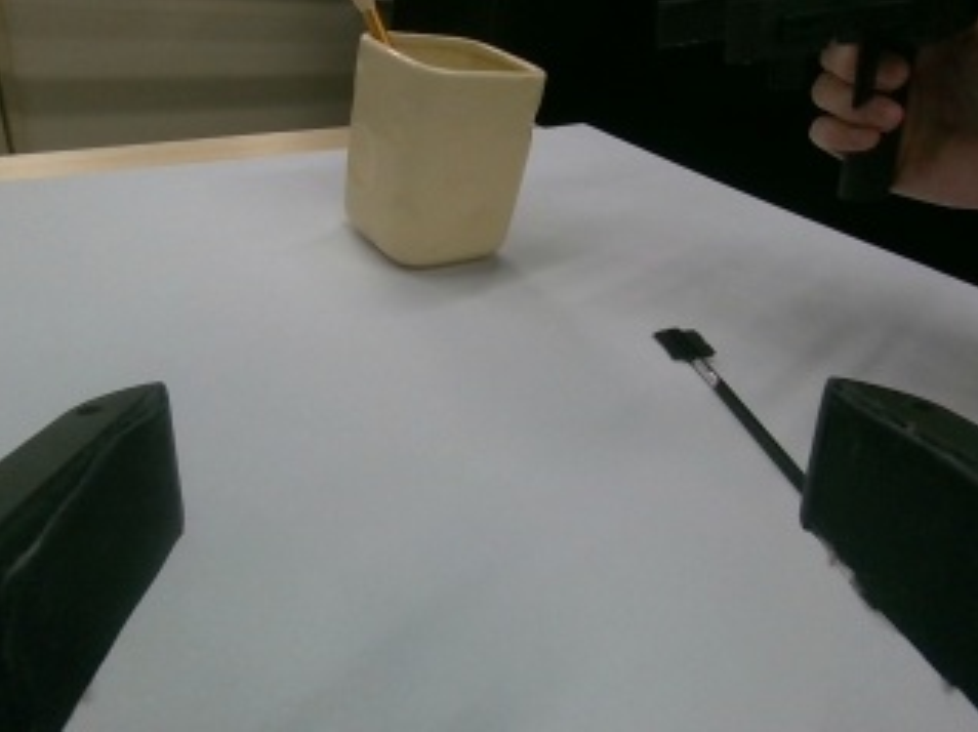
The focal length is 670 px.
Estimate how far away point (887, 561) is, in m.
0.082
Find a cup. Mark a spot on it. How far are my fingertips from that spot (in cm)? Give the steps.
Where the fingertips would meet: pixel (482, 407), depth ≈ 11.4 cm
Cup: pixel (450, 93), depth ≈ 32.1 cm
Forward = object depth - fingertip depth = 32.1 - 11.4 = 20.7 cm
Right of the fingertips ≈ 0.3 cm
Down from the fingertips ≈ -13.8 cm
Total distance = √(forward² + right² + down²) = √(20.7² + 0.3² + (-13.8)²) = 24.9 cm
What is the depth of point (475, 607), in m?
0.208
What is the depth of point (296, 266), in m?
0.364
